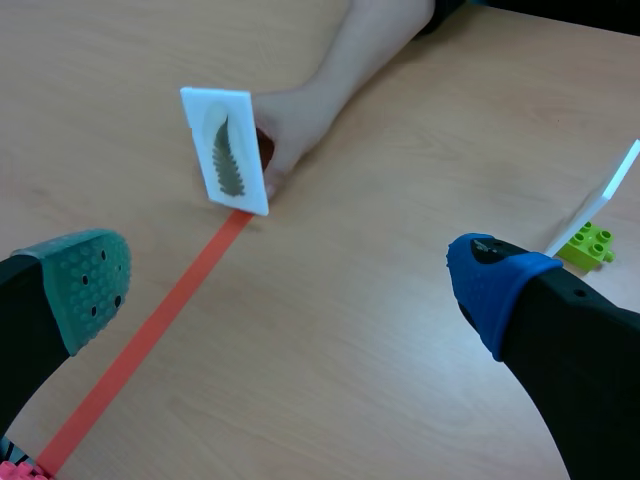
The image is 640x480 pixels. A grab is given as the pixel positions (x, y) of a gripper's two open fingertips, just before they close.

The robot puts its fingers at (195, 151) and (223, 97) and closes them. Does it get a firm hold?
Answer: Yes

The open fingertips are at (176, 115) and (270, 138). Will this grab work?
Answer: Yes

